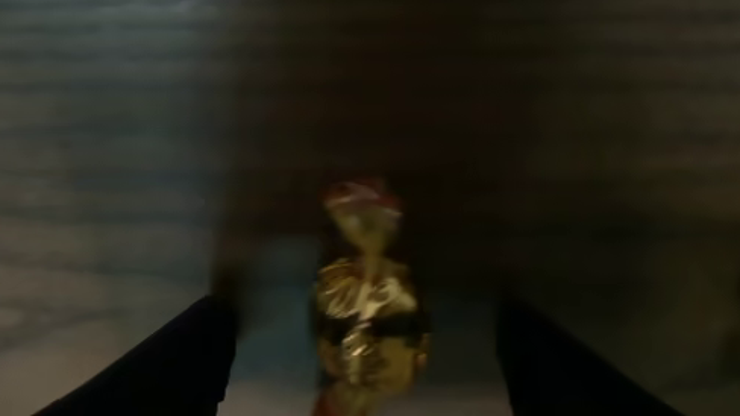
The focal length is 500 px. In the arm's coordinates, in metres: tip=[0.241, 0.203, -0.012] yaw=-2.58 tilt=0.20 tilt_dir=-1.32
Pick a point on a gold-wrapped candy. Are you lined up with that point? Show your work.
Gold-wrapped candy: pixel (370, 315)
Where the gripper would land: (377, 294)
Offset right in the picture ≈ -0.001 m
Offset up in the picture ≈ 0.008 m, ignoring height (the point only appears below the landing spot because of the viewpoint)
Picture right, in the arm's axes = (cos(yaw), sin(yaw)) = (cos(-2.58), sin(-2.58)) = (-0.846, -0.533)
Picture up, in the arm's axes = (-sin(yaw), cos(yaw)) = (0.533, -0.846)
Move = offset right × picture right + offset up × picture up = -0.001 × (-0.846, -0.533) + 0.008 × (0.533, -0.846) = (0.005, -0.006) m
Target = tip + move = (0.241, 0.203) + (0.005, -0.006) = (0.246, 0.197) m
Distance to move = √(0.005² + (-0.006)²) = 0.008 m
Lined up (within 0.02 m)? 0.008 < 0.02, so yes
